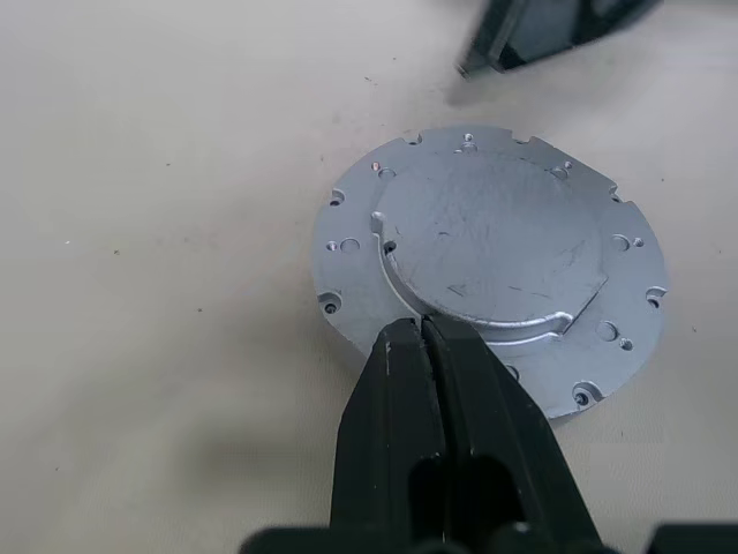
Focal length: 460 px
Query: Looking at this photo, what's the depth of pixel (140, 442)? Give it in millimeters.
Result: About 115mm
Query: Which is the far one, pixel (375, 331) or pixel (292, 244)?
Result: Pixel (292, 244)
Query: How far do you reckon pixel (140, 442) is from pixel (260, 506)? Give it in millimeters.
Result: About 36mm
